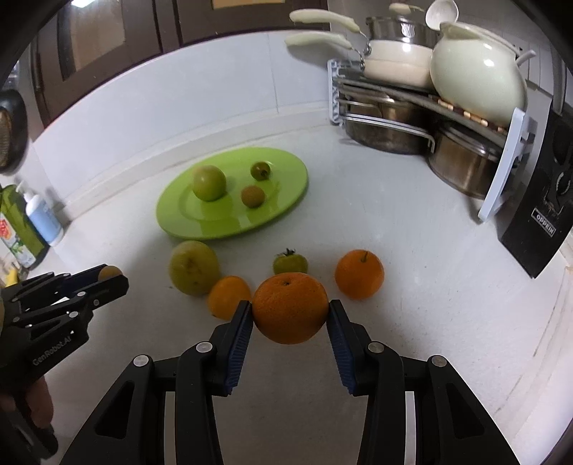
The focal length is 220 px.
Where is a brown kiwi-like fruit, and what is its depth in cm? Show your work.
Location: (251, 196)
Endpoints: (242, 200), (264, 193)
Size in pixels = √((264 - 242)² + (200 - 193)²) = 23 px
Physical size ≈ 2.8 cm
Distance = focal length × physical size / size in pixels = 220 × 2.8 / 23 = 26.8 cm
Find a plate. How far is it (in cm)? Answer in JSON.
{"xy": [183, 217], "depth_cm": 26.2}
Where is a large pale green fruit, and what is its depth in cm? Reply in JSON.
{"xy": [193, 264], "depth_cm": 16.6}
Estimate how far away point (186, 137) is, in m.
0.385
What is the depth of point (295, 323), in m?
0.101
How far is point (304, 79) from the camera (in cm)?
38.5
